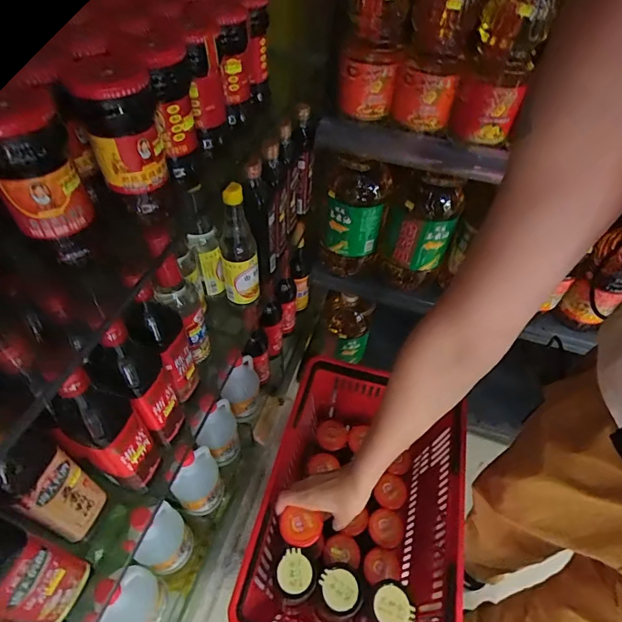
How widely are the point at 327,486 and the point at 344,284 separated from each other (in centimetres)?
59.4

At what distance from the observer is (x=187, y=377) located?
58.0 centimetres

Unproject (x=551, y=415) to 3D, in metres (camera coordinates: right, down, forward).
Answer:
(0.317, 0.138, 0.537)

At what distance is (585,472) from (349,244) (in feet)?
2.137

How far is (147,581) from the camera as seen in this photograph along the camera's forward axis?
0.619 metres

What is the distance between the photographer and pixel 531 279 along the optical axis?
0.313 meters

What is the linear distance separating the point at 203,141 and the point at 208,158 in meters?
0.020

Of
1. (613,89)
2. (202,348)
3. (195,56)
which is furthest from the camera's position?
(202,348)

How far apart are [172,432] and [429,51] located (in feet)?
2.389

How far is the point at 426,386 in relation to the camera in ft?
1.408

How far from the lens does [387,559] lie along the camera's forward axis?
28.20 inches

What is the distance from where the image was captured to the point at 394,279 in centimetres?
104.1

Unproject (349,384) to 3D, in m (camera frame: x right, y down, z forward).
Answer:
(0.083, 0.159, 0.881)

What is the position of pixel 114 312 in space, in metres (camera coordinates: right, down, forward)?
(-0.194, 0.001, 0.403)

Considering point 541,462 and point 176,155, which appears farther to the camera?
point 541,462

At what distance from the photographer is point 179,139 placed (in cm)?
40.5

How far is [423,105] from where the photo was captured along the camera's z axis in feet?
2.334

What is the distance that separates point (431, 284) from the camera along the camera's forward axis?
102.9cm

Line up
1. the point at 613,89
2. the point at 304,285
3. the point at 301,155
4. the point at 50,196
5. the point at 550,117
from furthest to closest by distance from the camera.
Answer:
the point at 304,285 > the point at 301,155 > the point at 50,196 > the point at 550,117 > the point at 613,89

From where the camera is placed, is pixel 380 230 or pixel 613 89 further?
pixel 380 230

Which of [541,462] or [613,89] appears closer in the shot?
[613,89]

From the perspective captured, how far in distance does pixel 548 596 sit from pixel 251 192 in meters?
0.860

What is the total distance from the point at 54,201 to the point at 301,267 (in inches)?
30.16
